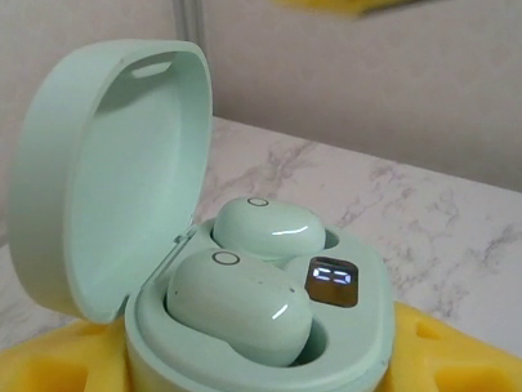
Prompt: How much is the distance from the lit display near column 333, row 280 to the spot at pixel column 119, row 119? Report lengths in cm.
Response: 4.4

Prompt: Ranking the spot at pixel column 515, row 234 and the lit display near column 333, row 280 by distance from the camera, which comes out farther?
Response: spot at pixel column 515, row 234

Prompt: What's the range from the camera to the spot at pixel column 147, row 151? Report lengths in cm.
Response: 9.4

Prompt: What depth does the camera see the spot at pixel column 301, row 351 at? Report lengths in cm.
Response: 6.8

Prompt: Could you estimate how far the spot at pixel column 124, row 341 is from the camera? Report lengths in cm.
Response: 7.2

